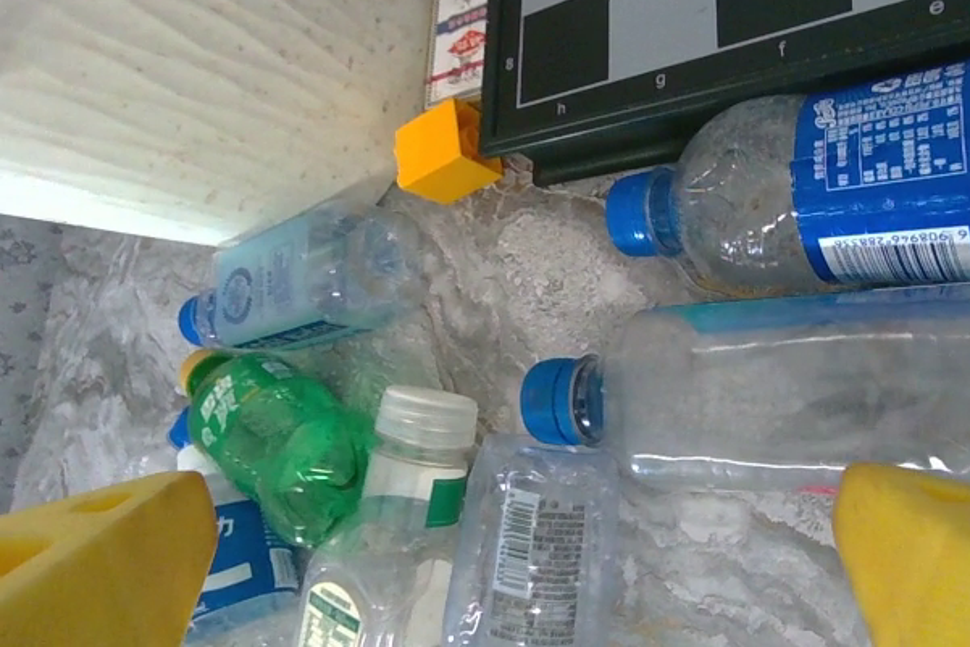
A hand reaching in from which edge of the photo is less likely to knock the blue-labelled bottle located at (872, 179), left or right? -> left
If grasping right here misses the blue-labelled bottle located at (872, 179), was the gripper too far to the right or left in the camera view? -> left
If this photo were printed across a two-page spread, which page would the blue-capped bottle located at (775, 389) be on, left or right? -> right
